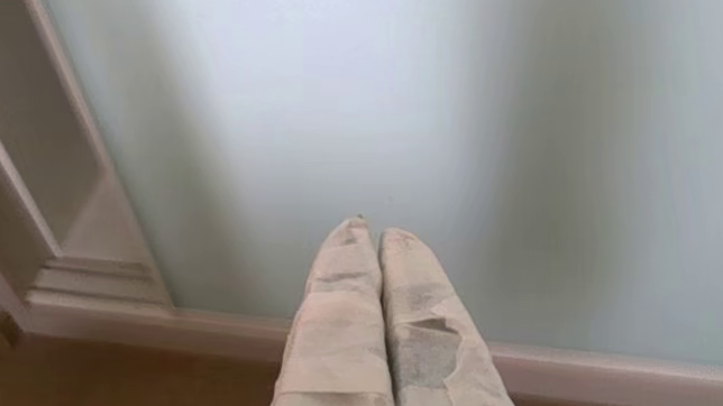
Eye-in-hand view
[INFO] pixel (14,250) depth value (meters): 1.030
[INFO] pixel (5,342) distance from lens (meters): 1.086
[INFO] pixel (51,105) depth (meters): 1.056
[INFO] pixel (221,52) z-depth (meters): 0.666
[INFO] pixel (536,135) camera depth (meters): 0.671
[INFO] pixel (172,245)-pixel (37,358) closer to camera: pixel (172,245)
